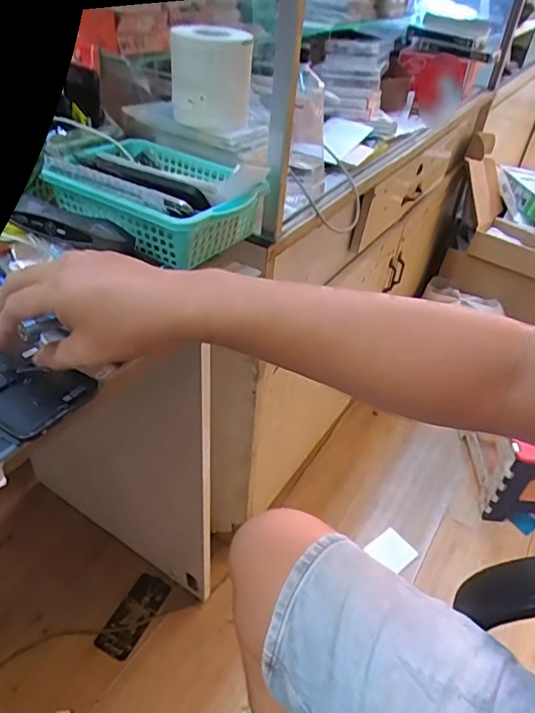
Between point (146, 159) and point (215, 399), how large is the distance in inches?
14.81

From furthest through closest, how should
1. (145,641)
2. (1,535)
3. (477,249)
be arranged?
(477,249) > (1,535) > (145,641)

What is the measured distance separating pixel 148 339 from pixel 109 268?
5.8 centimetres

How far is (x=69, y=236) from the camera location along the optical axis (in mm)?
530

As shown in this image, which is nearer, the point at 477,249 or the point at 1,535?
the point at 1,535

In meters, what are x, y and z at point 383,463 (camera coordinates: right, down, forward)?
(0.283, 0.262, 1.287)

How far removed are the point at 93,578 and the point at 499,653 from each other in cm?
85.7

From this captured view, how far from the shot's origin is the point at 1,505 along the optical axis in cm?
114.9

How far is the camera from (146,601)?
1.03 metres

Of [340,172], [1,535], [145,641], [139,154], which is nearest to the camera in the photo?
[139,154]

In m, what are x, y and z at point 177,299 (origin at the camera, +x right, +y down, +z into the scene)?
(-0.063, -0.040, 0.370)

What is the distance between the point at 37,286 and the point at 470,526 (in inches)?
45.44

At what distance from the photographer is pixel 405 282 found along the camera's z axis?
135.2cm

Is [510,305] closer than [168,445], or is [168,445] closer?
[168,445]

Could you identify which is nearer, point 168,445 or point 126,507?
point 168,445

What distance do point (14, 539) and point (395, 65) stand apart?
62.56 inches

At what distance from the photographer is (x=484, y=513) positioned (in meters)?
1.23

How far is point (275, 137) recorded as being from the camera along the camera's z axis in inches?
24.44

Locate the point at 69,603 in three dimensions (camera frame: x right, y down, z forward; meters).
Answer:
(-0.385, 0.480, 1.026)

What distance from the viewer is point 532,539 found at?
122.3 cm

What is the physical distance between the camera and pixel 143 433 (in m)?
0.94

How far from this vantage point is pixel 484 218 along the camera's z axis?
1.87 m

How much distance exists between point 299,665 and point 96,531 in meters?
0.79
